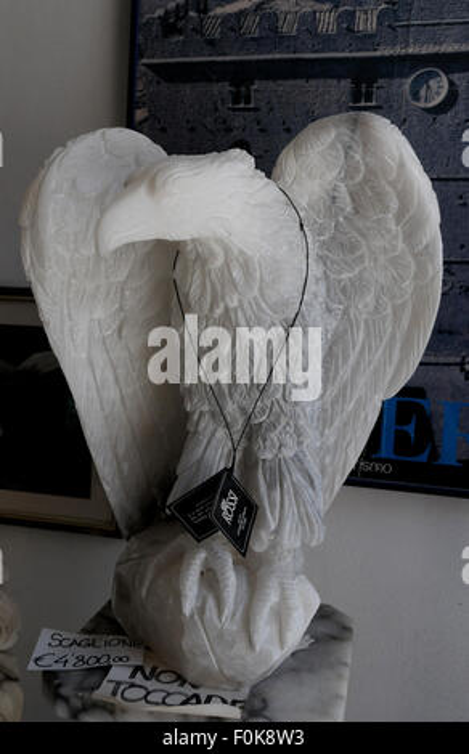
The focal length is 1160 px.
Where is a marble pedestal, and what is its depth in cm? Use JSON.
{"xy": [265, 700], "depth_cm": 112.3}
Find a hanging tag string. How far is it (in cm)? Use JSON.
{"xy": [281, 350], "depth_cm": 114.6}
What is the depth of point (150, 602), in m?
1.136
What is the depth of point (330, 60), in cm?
136.5
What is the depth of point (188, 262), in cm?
110.9
